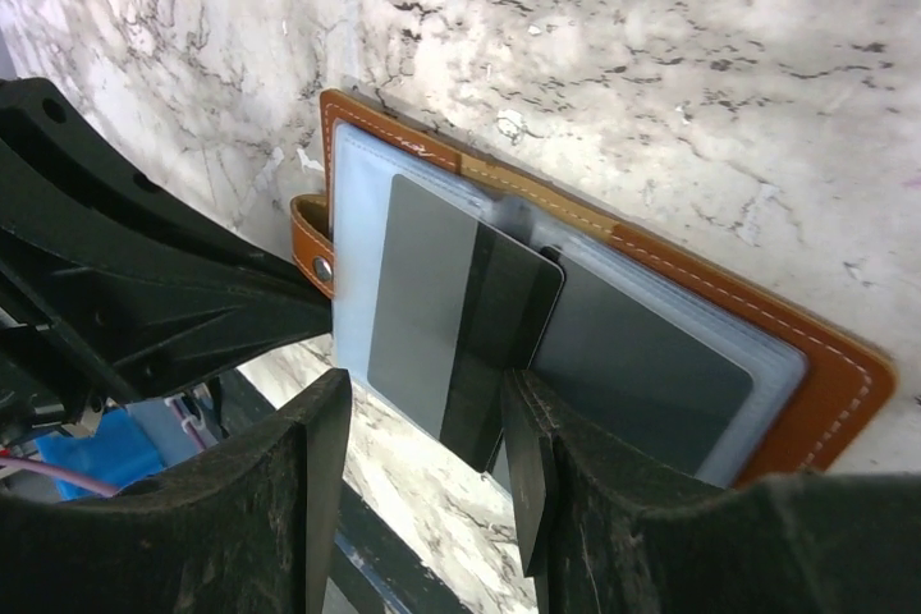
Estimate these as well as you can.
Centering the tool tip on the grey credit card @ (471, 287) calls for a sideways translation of 0.01 m to the right.
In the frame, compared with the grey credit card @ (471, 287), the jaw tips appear lower.
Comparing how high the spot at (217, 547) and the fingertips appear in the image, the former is lower.
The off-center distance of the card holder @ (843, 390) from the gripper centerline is 0.07 m to the right.
